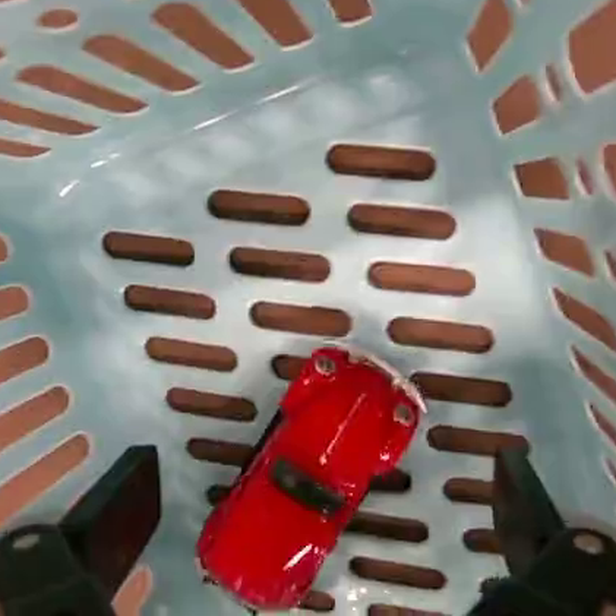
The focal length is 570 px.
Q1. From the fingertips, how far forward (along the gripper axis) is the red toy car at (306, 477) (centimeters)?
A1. 1.6 cm or so.

